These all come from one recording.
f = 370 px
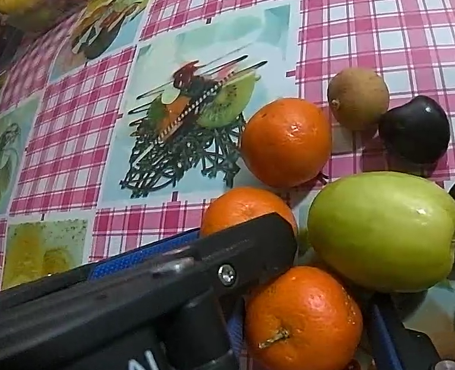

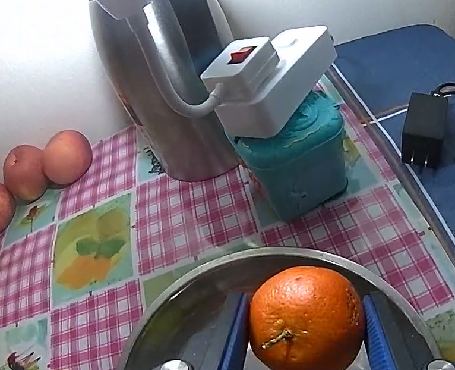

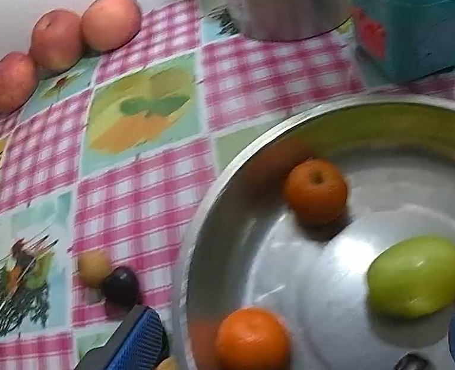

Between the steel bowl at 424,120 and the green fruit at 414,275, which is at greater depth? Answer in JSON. {"result": "steel bowl"}
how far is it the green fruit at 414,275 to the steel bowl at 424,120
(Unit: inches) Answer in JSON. {"result_in": 4.2}
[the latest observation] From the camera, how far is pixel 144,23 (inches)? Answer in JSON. {"result_in": 16.7}
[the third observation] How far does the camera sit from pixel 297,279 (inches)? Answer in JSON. {"result_in": 7.9}
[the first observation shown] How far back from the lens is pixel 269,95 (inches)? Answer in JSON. {"result_in": 7.0}
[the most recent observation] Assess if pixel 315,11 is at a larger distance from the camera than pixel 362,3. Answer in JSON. {"result": true}
